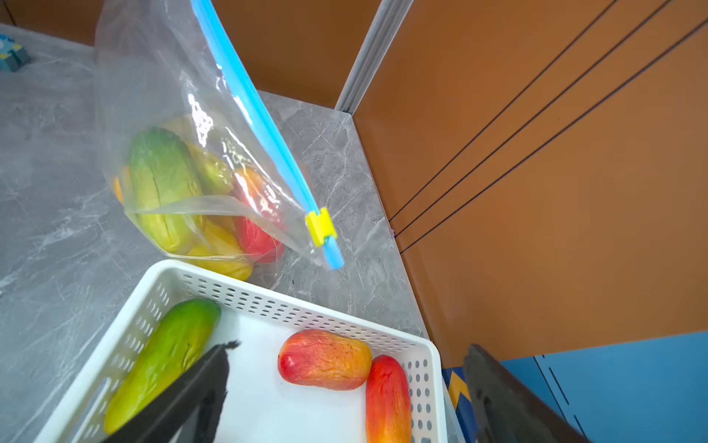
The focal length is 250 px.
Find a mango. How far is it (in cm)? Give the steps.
Position in the image: (320, 359)
Edge pixels: (279, 353), (370, 366)
Apparent size = sqrt((370 - 279)^2 + (366 - 353)^2) = 92 px
Physical size: about 11.4 cm
Depth = focal length * physical size / apparent size = 250 * 11.4 / 92 = 31.0 cm
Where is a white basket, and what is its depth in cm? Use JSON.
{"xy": [278, 411], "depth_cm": 28.5}
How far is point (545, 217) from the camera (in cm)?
30.0
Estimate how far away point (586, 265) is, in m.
0.267
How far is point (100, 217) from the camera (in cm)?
30.6
